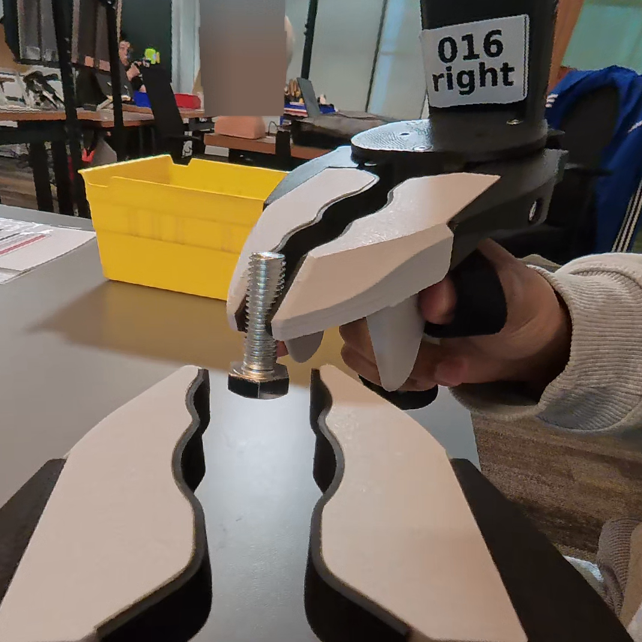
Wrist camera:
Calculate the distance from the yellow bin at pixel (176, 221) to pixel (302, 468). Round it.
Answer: Best guess: 0.29 m.
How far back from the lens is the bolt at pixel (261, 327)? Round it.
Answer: It's 0.13 m away.
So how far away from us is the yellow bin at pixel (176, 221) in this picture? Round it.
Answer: That's 0.46 m.
